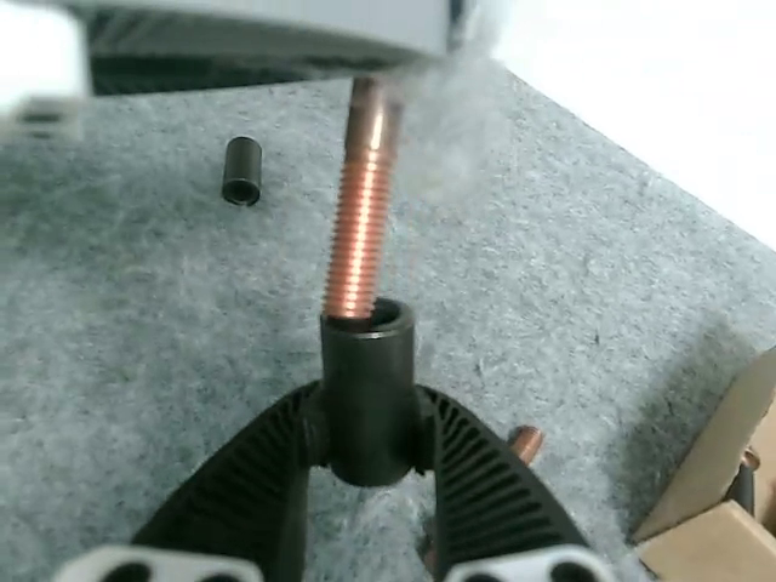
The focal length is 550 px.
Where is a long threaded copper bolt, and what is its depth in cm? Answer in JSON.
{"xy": [376, 109], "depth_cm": 10.8}
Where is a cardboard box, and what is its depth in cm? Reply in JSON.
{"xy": [696, 536], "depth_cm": 18.2}
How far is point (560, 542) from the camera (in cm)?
7.9
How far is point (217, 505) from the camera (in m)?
0.08
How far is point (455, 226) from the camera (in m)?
0.31
